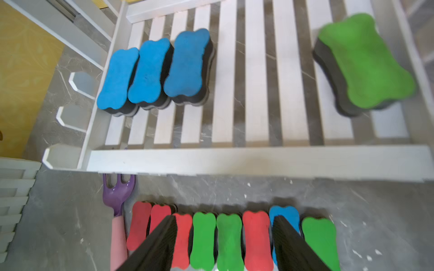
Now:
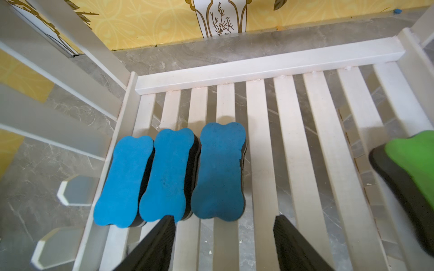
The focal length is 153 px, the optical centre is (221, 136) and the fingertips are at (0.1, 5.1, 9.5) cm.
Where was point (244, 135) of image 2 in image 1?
[208, 36]
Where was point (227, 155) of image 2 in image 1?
[193, 52]
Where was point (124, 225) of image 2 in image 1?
[117, 106]
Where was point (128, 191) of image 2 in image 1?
[120, 85]
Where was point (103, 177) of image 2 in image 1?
[102, 79]
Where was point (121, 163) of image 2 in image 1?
[115, 67]
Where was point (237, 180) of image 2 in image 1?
[199, 68]
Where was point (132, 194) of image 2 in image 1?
[123, 86]
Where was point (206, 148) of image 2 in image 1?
[178, 49]
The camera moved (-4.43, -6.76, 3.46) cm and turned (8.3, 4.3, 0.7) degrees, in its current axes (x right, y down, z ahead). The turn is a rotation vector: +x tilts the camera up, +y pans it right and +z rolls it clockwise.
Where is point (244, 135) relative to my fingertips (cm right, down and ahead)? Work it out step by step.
Same point in image 1: (208, 36)
Lens distortion: small, but non-square pixels can throw off triangulation
Depth: about 12.5 cm
Right of the camera = (x - centre x) * depth / focal length = (244 - 221) * 12.5 / 153 = 1.9 cm
Down from the camera = (y - centre y) * depth / focal length = (135 - 136) * 12.5 / 153 = -0.1 cm
From the fingertips = (right, down, depth) - fingertips = (1.9, -0.1, 12.5) - (0.1, 5.1, 9.5) = (1.8, -5.2, 3.0) cm
Would the fingertips close on that exact spot? no
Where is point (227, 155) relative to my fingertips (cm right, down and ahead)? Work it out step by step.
Same point in image 1: (193, 52)
Lens distortion: small, but non-square pixels can throw off triangulation
Depth: about 12.1 cm
Right of the camera = (x - centre x) * depth / focal length = (227 - 221) * 12.1 / 153 = 0.5 cm
Down from the camera = (y - centre y) * depth / focal length = (155 - 136) * 12.1 / 153 = 1.5 cm
From the fingertips = (right, down, depth) - fingertips = (0.5, 1.5, 12.1) - (0.1, 5.1, 9.5) = (0.4, -3.6, 2.6) cm
Would the fingertips close on that exact spot? no
